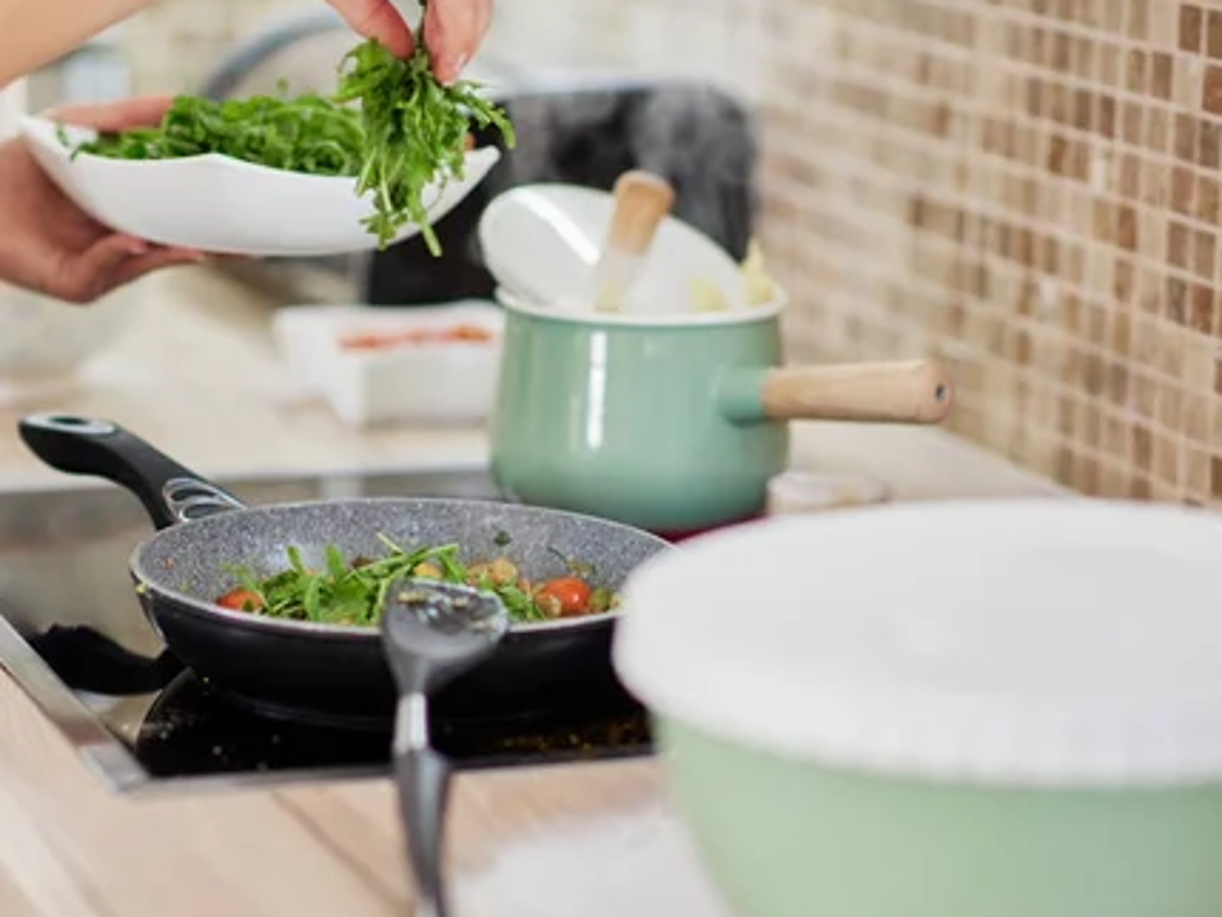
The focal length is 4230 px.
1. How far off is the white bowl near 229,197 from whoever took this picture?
~2.36 m
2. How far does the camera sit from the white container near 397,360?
~2.77 m
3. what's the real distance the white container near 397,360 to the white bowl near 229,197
~0.43 m
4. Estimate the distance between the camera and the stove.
~2.18 m
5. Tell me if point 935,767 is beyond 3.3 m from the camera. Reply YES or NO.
NO
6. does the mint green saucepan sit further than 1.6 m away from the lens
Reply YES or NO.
YES
